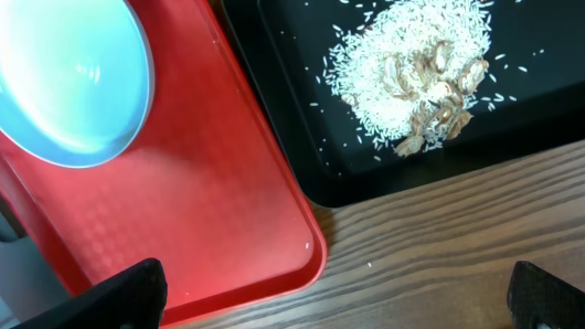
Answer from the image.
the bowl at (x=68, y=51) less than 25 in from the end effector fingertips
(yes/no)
Yes.

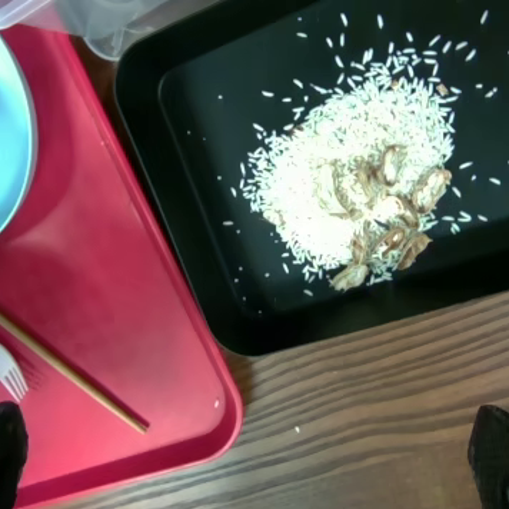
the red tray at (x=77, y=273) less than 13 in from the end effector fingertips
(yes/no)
Yes.

